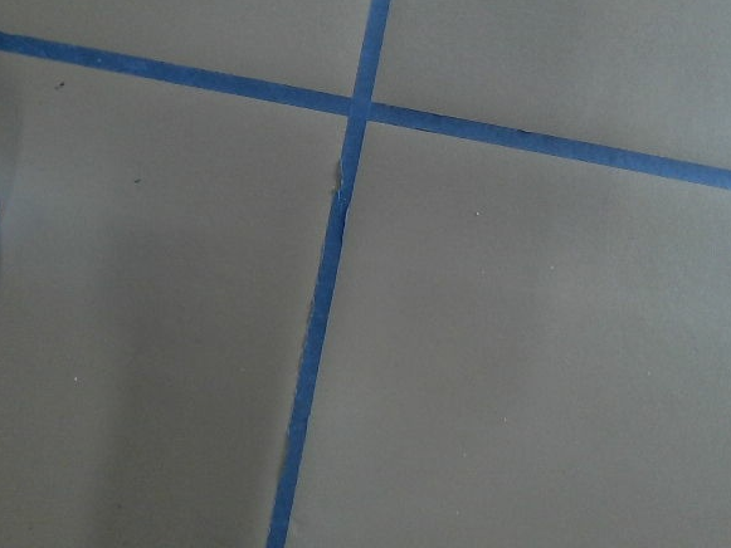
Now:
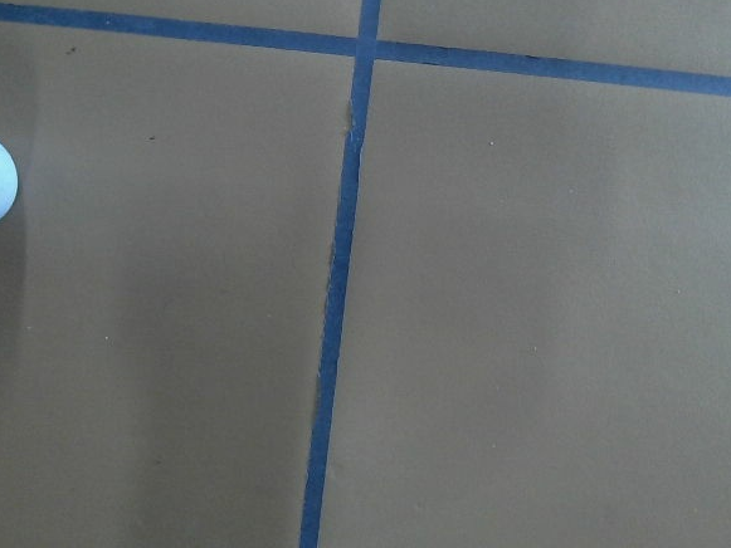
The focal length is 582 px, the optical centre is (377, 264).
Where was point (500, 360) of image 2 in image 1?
[469, 428]
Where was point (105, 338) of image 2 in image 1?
[74, 379]
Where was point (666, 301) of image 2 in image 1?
[636, 382]
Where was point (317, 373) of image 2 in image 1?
[287, 430]
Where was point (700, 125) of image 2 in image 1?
[683, 212]
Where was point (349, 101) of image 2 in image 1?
[338, 160]
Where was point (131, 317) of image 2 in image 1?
[102, 360]
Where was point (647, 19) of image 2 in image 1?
[640, 103]
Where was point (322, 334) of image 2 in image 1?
[294, 391]
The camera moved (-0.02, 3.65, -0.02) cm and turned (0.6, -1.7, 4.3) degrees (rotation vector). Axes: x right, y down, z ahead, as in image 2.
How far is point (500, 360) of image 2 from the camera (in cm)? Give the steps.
Match in image 1: (469, 428)
Lens distortion: small
With the camera's turn undone = (469, 428) rotated by (-0.6, 1.7, -4.3) degrees = (499, 427)
Parallax in y = 427 − 360 = 67 px
Pixels from centre = 427 − 264 = 163 px
Depth = (focal length × move down − pixels from centre × move ahead) ÷ parallax = (582 × 3.65 − 163 × (-0.02)) ÷ 67 = (2124.3 − (-3.26)) ÷ 67 = 2127.56 ÷ 67 = 31.8 cm
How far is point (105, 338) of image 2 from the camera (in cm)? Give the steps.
Match in image 1: (74, 379)
Lens distortion: small
With the camera's turn undone = (74, 379) rotated by (-0.6, 1.7, -4.3) degrees = (104, 405)
Parallax in y = 405 − 338 = 67 px
Pixels from centre = 405 − 264 = 141 px
Depth = (focal length × move down − pixels from centre × move ahead) ÷ parallax = (582 × 3.65 − 141 × (-0.02)) ÷ 67 = (2124.3 − (-2.82)) ÷ 67 = 2127.12 ÷ 67 = 31.7 cm
